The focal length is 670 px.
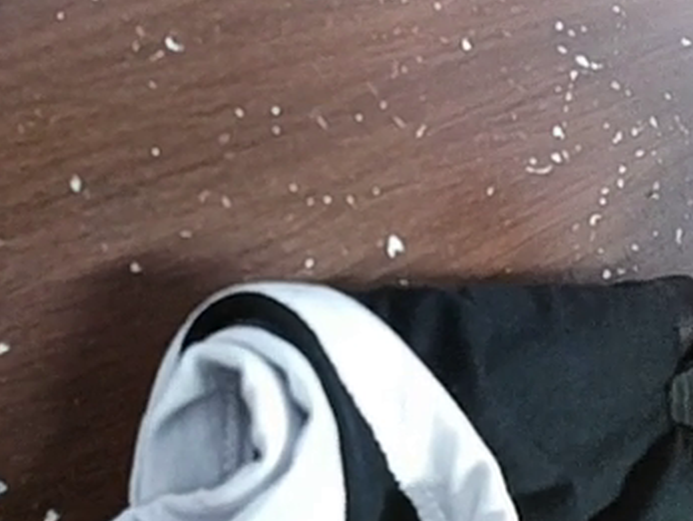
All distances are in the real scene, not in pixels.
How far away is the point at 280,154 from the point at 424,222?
4.2 cm

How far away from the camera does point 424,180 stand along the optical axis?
0.560 ft

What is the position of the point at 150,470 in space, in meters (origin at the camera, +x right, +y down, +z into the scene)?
(-0.032, 0.035, 0.103)

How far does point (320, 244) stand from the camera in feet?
0.491

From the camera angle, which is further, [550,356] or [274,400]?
[550,356]

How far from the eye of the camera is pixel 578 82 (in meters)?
0.222

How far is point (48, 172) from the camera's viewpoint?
119 millimetres

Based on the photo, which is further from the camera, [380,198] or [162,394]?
[380,198]

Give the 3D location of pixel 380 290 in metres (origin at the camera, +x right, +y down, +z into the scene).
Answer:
(0.008, 0.007, 0.155)

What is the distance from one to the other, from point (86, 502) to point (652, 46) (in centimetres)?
27.4

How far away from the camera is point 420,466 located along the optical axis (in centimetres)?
11.6

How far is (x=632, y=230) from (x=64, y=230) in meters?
0.184

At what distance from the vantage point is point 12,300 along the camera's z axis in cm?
11.1

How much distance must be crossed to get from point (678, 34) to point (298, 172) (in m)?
0.234

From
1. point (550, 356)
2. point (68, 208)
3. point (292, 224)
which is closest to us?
point (68, 208)

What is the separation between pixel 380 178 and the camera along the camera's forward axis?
16.3cm

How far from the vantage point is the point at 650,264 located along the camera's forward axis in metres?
0.224

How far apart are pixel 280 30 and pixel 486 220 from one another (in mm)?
74

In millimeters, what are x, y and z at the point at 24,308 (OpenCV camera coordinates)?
(-58, 9, 112)

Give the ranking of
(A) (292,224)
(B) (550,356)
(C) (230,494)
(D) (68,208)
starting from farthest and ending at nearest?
1. (B) (550,356)
2. (A) (292,224)
3. (D) (68,208)
4. (C) (230,494)

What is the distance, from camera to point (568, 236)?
0.655ft

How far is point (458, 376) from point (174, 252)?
0.071 metres

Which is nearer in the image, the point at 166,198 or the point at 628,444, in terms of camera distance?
the point at 166,198
